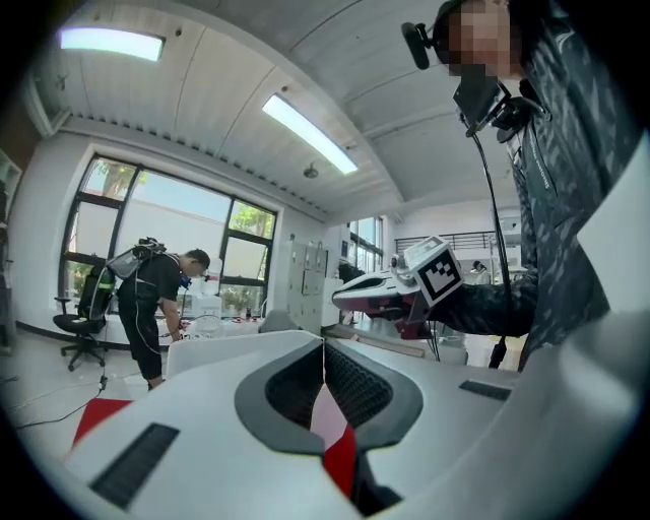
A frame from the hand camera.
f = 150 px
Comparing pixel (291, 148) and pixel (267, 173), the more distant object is pixel (267, 173).
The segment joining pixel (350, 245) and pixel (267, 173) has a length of 3.62 m.
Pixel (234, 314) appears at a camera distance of 2.73 m.
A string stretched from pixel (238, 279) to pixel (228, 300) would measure 0.45 m.
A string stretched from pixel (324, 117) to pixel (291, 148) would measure 0.71 m.
